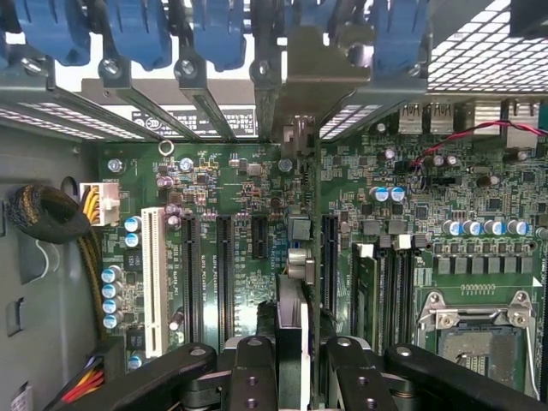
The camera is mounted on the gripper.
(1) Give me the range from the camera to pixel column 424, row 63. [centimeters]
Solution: 9.1 cm.
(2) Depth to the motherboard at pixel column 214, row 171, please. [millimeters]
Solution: 199 mm.
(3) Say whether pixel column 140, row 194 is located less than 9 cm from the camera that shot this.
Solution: No.
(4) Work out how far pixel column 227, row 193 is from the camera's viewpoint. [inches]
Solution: 7.9 in.
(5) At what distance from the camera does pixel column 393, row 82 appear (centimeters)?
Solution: 9.1 cm.
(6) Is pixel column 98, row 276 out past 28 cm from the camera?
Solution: No.
